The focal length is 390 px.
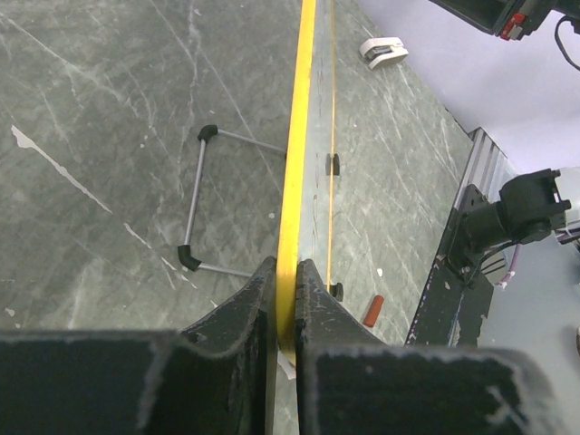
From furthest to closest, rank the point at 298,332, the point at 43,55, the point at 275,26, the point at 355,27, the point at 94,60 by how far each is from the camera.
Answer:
the point at 355,27 → the point at 275,26 → the point at 94,60 → the point at 43,55 → the point at 298,332

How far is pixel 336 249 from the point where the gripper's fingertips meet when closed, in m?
0.314

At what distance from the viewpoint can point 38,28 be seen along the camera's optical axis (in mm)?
355

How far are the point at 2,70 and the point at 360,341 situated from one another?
0.382m

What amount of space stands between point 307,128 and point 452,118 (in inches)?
26.99

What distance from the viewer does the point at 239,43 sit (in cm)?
49.1

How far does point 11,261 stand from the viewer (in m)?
0.283

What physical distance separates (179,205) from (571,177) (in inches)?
18.97

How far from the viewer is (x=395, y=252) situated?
20.20 inches

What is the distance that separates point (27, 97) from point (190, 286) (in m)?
0.206

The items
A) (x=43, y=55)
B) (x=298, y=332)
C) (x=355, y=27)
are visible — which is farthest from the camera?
(x=355, y=27)

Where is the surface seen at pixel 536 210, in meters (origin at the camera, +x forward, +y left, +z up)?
(0.500, -0.326, 0.009)

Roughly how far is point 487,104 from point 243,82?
0.533 meters

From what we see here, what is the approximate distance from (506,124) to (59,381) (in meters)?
0.880

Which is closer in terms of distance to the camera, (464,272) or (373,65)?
(464,272)

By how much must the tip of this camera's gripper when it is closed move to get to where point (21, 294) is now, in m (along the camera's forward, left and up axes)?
(0.130, 0.188, -0.035)

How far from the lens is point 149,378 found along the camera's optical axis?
0.108 feet

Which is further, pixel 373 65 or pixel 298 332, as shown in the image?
pixel 373 65

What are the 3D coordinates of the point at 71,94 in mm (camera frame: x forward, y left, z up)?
(350, 192, 108)

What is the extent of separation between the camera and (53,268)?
0.967 ft

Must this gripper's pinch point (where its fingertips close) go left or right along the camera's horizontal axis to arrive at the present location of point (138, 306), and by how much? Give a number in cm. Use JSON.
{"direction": "left", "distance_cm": 12.1}

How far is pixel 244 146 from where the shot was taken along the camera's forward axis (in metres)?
0.435

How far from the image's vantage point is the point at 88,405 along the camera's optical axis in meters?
0.032

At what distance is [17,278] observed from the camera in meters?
0.281

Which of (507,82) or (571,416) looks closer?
(571,416)

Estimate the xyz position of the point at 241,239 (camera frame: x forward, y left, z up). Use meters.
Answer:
(0.390, 0.047, -0.022)

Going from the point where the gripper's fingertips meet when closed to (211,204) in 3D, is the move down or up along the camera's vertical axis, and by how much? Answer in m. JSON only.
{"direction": "up", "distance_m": 0.031}
